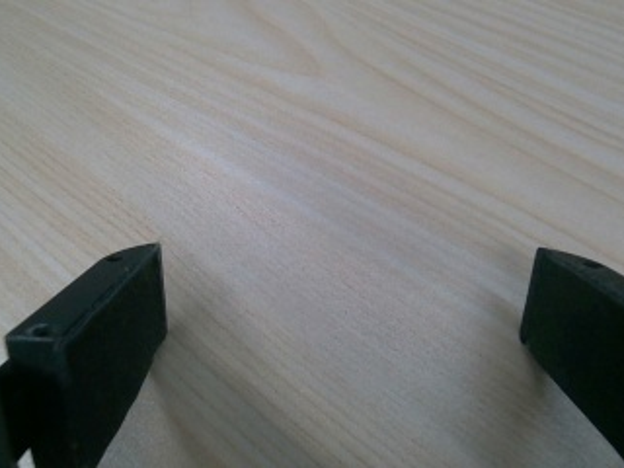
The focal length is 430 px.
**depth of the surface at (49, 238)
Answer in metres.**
0.11 m

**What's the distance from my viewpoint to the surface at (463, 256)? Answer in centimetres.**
11 cm

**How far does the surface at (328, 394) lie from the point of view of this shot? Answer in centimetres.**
9 cm

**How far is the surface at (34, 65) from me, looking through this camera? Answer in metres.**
0.14 m

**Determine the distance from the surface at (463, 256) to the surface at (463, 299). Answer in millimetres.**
12 mm

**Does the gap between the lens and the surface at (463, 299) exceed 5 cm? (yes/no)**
yes

